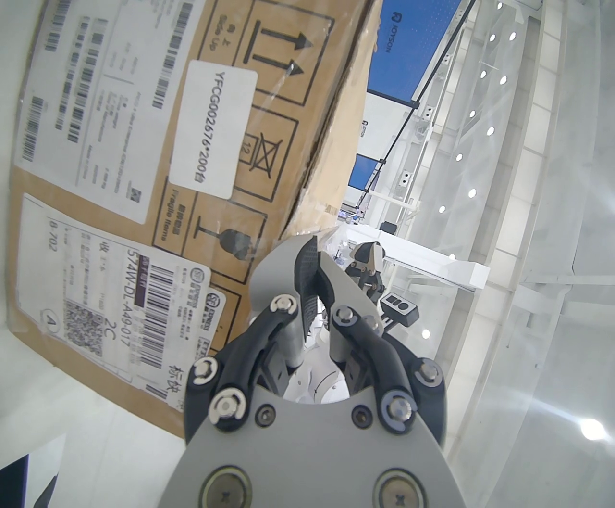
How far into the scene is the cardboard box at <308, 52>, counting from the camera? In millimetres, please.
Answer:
82 mm
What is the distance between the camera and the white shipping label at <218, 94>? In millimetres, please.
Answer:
88 mm
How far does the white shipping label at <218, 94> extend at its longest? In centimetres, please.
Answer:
5.0 cm
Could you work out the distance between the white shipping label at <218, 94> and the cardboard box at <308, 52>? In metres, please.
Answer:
0.038 m
